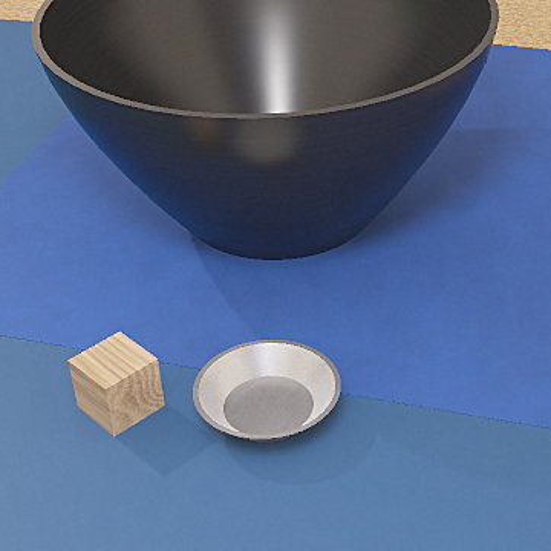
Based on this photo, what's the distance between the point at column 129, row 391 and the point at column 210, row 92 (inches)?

8.8

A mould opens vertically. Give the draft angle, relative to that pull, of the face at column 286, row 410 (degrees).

90

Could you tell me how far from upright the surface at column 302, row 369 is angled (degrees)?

42

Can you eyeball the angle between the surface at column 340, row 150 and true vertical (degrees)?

21

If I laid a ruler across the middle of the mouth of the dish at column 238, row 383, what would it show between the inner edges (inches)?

2.2

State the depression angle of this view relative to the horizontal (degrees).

36

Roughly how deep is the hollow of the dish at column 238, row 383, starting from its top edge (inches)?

0.4

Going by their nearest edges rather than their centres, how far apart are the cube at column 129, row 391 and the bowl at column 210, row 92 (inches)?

2.6

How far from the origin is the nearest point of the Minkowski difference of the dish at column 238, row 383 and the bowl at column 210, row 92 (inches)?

2.2

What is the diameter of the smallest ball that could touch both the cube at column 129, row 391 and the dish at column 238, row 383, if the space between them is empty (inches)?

0.5

